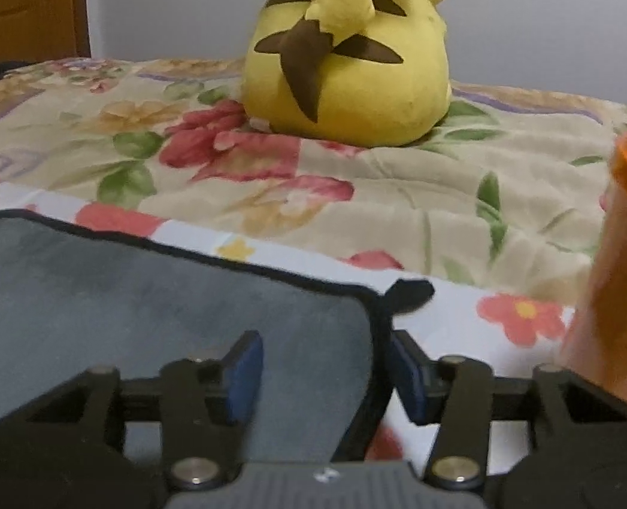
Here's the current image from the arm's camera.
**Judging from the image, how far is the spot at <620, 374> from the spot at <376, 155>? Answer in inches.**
approximately 13.2in

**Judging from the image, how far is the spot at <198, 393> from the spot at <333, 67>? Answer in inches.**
approximately 15.1in

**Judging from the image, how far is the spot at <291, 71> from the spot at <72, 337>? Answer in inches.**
approximately 12.5in

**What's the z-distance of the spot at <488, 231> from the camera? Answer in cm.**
approximately 32.5cm

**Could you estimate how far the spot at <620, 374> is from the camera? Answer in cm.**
approximately 12.0cm

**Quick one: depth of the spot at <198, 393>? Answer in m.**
approximately 0.081m

